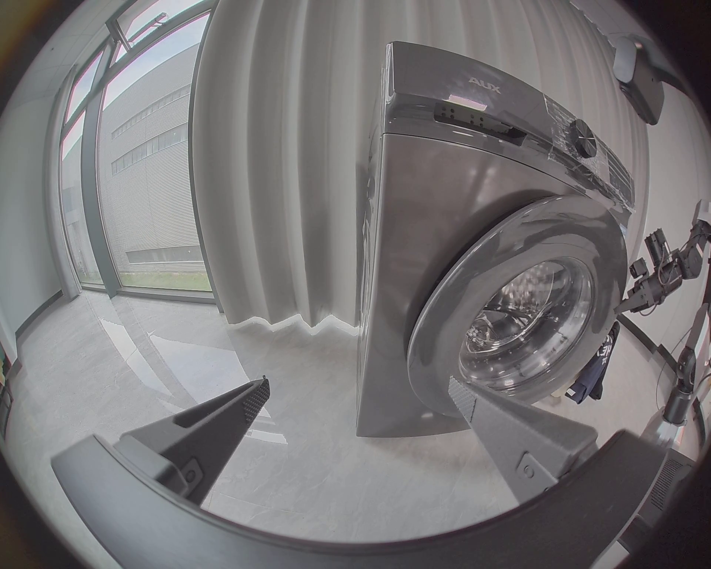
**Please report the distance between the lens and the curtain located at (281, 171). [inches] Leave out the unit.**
26

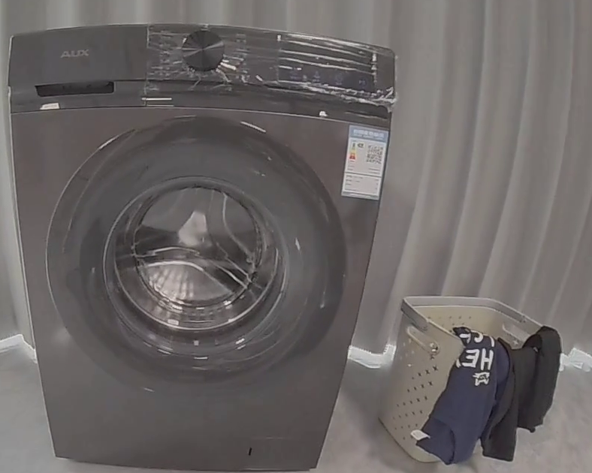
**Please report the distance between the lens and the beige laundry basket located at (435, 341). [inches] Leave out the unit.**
34

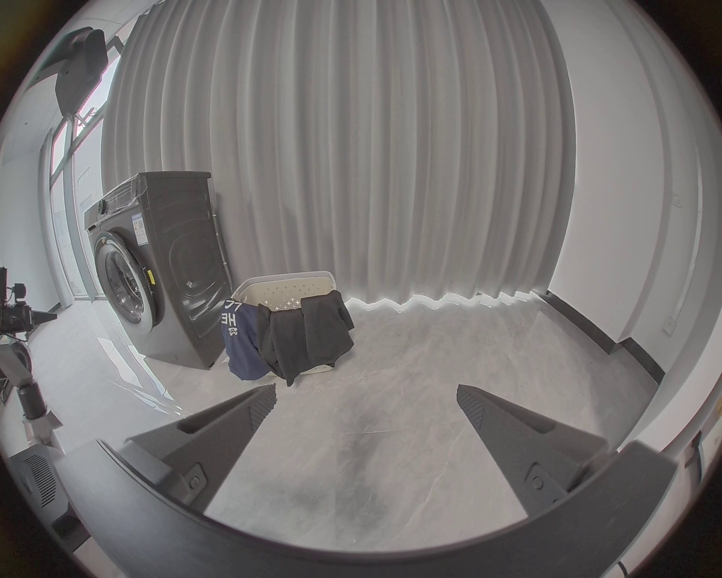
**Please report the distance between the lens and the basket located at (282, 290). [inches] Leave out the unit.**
32

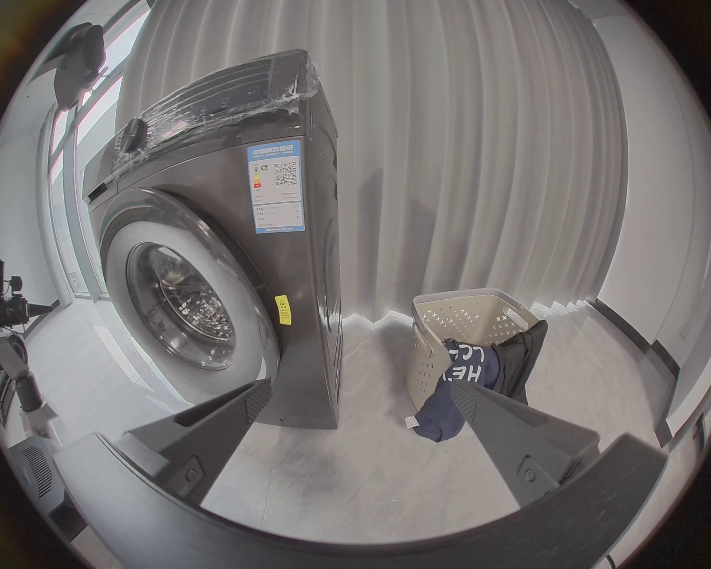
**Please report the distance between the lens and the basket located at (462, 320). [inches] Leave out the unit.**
26

